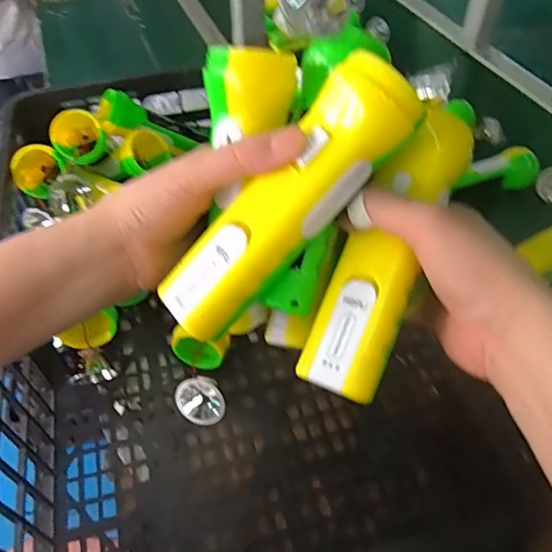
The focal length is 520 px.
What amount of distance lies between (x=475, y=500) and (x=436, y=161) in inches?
11.21

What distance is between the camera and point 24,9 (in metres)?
1.15

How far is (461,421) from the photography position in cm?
44.8

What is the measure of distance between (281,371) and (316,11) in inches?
12.68

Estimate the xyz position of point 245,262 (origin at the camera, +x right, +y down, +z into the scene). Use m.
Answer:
(-0.015, -0.007, 0.256)

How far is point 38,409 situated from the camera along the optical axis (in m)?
0.46

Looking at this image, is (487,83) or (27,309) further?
(487,83)

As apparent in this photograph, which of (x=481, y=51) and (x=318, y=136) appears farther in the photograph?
(x=481, y=51)

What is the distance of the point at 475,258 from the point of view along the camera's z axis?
0.766ft

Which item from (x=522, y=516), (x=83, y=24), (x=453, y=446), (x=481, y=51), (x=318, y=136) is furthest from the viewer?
(x=83, y=24)

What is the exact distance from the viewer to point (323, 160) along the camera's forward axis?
24.6cm

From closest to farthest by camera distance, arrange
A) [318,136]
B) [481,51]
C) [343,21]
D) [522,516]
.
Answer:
[318,136] → [343,21] → [522,516] → [481,51]

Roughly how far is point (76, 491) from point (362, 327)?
30.3cm

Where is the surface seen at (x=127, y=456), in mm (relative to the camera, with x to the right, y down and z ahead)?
(-128, 156, 446)

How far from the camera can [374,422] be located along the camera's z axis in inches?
18.10

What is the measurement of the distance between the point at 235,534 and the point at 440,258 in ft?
0.95

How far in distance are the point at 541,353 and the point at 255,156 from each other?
15.9cm

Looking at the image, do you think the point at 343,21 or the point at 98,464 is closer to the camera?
the point at 343,21

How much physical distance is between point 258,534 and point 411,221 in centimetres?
28.8

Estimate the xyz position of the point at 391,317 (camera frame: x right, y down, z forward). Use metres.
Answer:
(0.059, 0.021, 0.265)

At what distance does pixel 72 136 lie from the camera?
1.750 feet

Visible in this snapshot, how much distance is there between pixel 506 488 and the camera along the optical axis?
0.41 meters

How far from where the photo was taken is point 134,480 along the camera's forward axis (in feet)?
1.42
